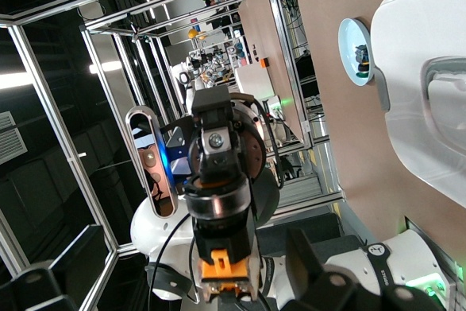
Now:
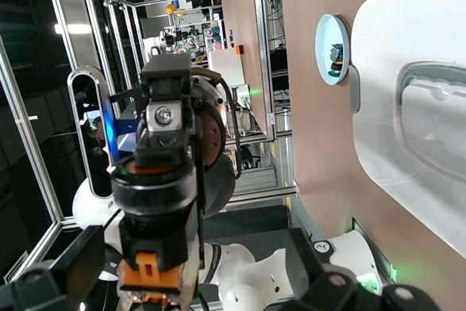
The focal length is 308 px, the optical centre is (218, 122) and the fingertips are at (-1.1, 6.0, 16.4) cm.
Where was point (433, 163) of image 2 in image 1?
out of view
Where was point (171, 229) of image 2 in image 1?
[235, 229]
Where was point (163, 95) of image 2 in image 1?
[212, 124]
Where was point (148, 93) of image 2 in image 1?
[199, 124]
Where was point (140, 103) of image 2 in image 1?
[187, 131]
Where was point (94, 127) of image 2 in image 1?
[150, 157]
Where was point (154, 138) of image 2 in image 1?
[210, 159]
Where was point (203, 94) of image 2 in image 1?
[240, 115]
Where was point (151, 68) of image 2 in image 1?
[199, 103]
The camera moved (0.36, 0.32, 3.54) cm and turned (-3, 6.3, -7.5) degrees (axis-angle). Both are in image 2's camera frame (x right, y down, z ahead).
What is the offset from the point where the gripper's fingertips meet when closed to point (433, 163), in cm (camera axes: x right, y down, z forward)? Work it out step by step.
Same point in image 1: out of view, so can't triangulate
Depth ~ 28.0 cm
Right of the camera ~ 19.9 cm
Down from the camera ~ 3.8 cm
From the fingertips = (right, down, depth) - fingertips = (19.9, 3.8, 28.0) - (-1.1, 6.0, 16.4) = (21.0, -2.2, 11.6) cm
Between the fingers? no
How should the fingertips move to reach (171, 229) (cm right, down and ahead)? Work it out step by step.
Same point in image 1: (235, 229)
Lens distortion: small
With the camera's turn undone = (235, 229) rotated by (3, -6.3, 7.5) degrees = (188, 211)
Disparity in y = 211 - 229 = -18 px
Pixels from centre = 211 - 122 = 89 px
Depth = (focal length * move down - pixels from centre * move ahead) / disparity = (308 * 0.32 - 89 * 3.54) / (-18) = (98.56 - 315.06) / (-18) = -216.5 / (-18) = 12.0 cm
Right of the camera = (x - centre x) * depth / focal length = (171 - 218) * 12.0 / 308 = -1.8 cm
Down from the camera = (y - centre y) * depth / focal length = (229 - 122) * 12.0 / 308 = 4.2 cm
From the fingertips = (right, down, depth) - fingertips = (-1.8, 4.2, 12.0) - (-1.1, 6.0, 16.4) = (-0.7, -1.8, -4.4) cm
Between the fingers? no
